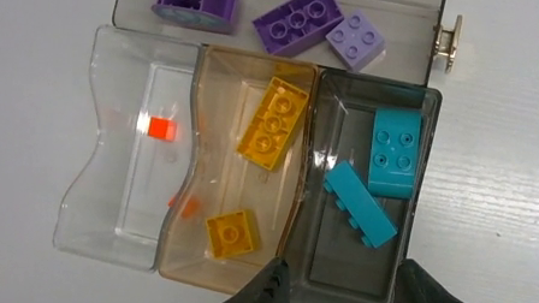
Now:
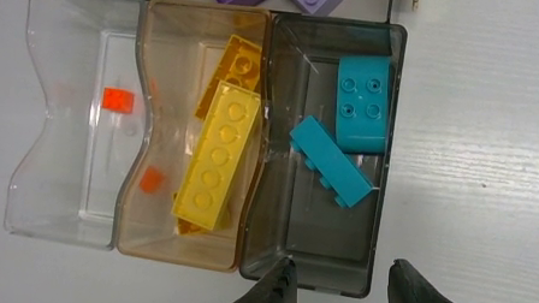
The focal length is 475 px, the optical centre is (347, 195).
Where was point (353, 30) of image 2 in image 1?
[392, 89]
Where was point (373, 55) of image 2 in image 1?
[406, 108]
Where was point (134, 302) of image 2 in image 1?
out of view
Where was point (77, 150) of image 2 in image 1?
[119, 172]
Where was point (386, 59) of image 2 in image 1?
[418, 113]
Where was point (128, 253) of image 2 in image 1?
[168, 276]
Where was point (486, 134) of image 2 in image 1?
[503, 187]
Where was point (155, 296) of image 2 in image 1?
out of view
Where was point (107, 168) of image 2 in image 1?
[146, 191]
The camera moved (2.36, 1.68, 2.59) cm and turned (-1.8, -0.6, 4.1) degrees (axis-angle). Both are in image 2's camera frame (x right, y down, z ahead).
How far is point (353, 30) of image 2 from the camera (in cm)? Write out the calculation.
In image 1: (392, 89)
Lens distortion: small
Without the rotation = (392, 89) rotated by (1.8, 0.6, -4.1) degrees = (389, 70)
Parallax in y = 70 − 30 = 40 px
Pixels from centre = 70 − 195 = -125 px
Depth = (focal length × move down − pixels from centre × move ahead) ÷ parallax = (475 × 1.68 − (-125) × 2.59) ÷ 40 = (798 − (-323.75)) ÷ 40 = 1121.75 ÷ 40 = 28.0 cm
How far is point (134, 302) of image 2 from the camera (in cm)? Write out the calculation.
In image 1: out of view, so can't triangulate
Estimated depth ≈ 35.8 cm
